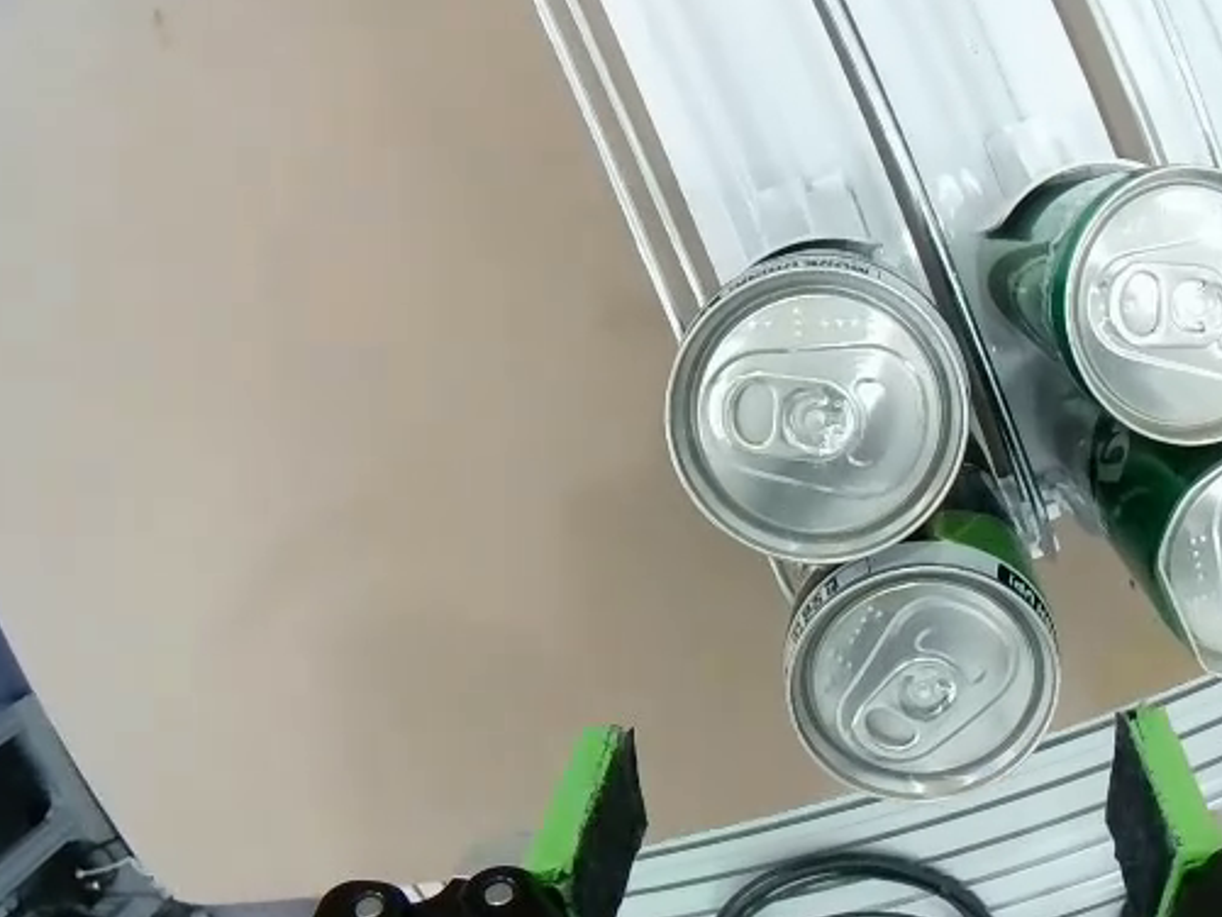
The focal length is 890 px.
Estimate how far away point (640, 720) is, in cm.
34.9
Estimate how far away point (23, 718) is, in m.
1.508
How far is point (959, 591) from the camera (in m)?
0.161
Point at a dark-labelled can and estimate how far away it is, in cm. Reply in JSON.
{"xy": [920, 642], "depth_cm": 16.5}
